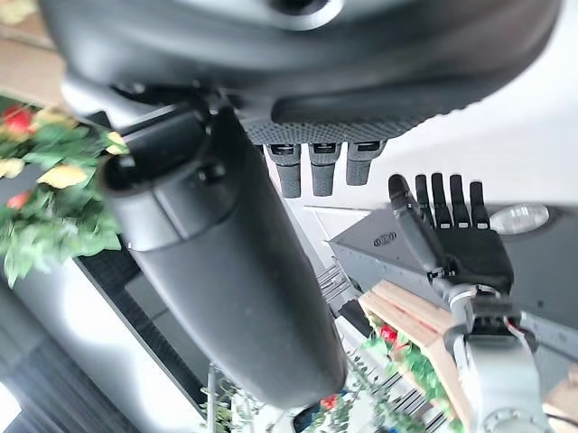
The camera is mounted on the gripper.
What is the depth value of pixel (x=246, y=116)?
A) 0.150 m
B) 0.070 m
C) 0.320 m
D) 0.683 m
B
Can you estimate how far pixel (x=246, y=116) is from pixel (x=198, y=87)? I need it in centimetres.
1.5 cm
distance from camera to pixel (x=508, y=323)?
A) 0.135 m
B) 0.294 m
B
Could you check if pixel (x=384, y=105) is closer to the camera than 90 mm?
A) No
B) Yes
B
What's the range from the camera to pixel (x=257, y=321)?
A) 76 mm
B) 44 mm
A
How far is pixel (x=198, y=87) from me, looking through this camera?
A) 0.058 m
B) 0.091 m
A
